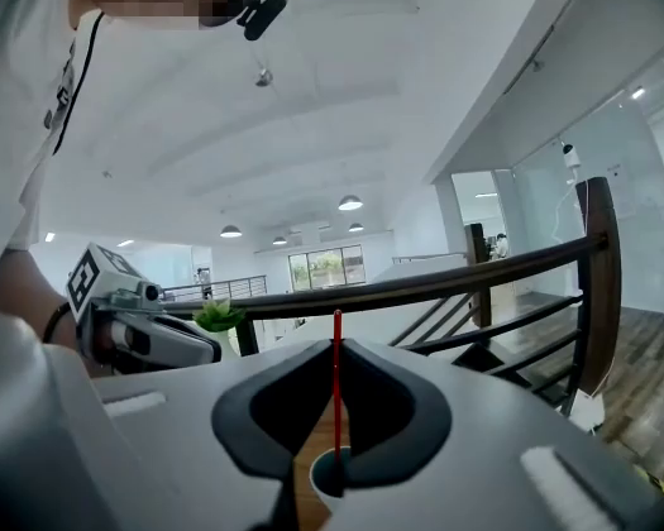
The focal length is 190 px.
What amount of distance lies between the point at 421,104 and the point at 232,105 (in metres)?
2.745

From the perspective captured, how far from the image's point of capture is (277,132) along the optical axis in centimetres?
297.8

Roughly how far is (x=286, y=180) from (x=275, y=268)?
346.0 cm

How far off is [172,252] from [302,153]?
19.071 feet

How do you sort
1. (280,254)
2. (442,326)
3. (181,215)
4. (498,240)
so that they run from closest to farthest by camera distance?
1. (442,326)
2. (498,240)
3. (181,215)
4. (280,254)

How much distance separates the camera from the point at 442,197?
2718mm

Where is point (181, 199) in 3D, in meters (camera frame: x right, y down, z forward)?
(-4.244, -1.774, 4.422)

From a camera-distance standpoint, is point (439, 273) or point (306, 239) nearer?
point (439, 273)

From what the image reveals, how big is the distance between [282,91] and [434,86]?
6.865 feet

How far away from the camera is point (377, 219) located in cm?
625.3

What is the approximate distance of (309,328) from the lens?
216.8 cm

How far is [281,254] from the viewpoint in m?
7.008

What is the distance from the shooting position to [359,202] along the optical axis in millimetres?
3821

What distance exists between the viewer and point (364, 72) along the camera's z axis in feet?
6.288

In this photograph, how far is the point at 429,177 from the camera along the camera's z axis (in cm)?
248.7

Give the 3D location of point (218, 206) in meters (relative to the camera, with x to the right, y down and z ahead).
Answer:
(-3.567, -1.776, 5.338)

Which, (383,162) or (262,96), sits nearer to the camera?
(262,96)
